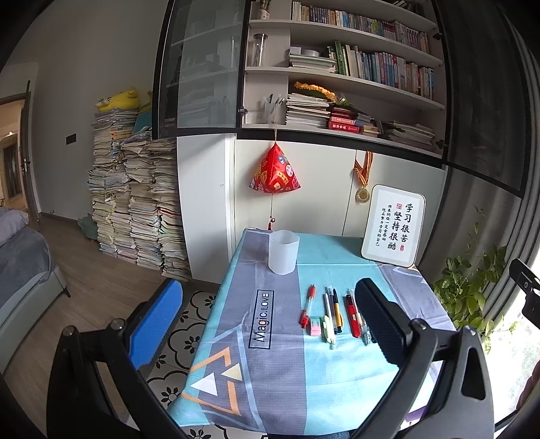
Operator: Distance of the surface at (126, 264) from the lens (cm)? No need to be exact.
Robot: 122 cm
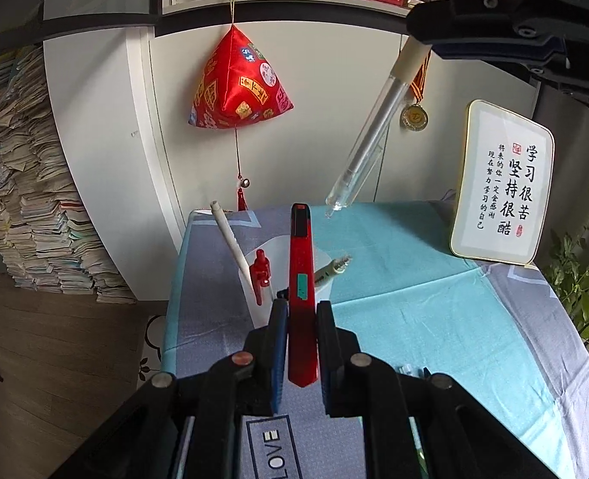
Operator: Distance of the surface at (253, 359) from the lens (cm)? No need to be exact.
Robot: 8 cm
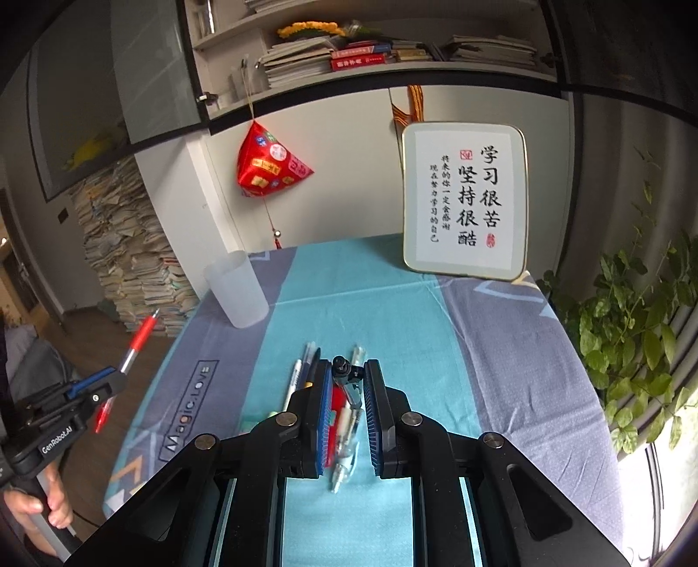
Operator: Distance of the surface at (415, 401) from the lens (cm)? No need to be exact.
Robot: 25 cm
